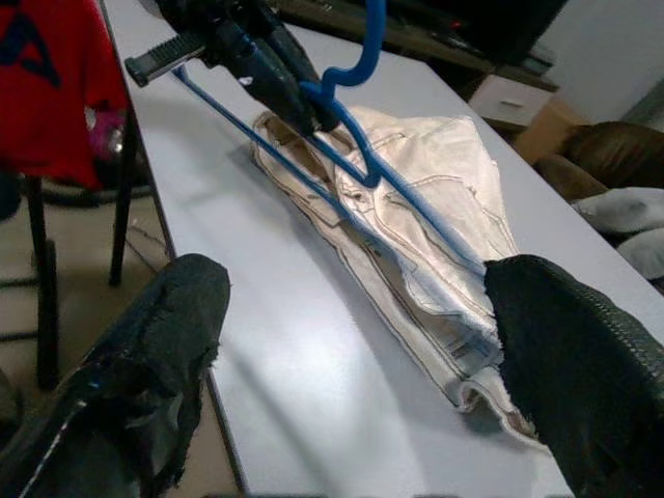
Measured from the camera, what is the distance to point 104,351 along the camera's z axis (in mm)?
62

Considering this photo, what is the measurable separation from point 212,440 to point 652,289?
26.35 inches

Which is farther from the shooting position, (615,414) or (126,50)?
(126,50)

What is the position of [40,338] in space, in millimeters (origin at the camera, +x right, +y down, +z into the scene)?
(-596, 196, 863)

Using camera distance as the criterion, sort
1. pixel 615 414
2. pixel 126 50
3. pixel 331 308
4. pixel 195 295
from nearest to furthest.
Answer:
1. pixel 615 414
2. pixel 195 295
3. pixel 331 308
4. pixel 126 50

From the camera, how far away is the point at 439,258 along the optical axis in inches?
15.97

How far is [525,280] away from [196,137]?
424 mm

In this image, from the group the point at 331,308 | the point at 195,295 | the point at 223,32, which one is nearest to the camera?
the point at 195,295

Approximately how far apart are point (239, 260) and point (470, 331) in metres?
0.21

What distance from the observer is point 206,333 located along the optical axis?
0.286ft

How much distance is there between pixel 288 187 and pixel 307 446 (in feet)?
0.82

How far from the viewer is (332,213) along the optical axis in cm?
41.1

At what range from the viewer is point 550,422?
75 mm

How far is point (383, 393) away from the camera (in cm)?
31.0

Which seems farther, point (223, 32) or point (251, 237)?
point (251, 237)

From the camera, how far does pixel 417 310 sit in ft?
1.21

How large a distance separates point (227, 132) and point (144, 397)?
1.465 feet

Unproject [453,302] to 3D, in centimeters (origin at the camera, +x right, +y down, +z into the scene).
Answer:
(10.7, 5.1, 36.1)

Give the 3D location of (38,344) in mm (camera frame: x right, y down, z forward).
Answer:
(-598, 208, 860)

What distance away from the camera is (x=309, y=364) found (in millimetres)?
306

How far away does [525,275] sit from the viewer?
86 millimetres

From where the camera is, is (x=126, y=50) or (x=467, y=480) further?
(x=126, y=50)
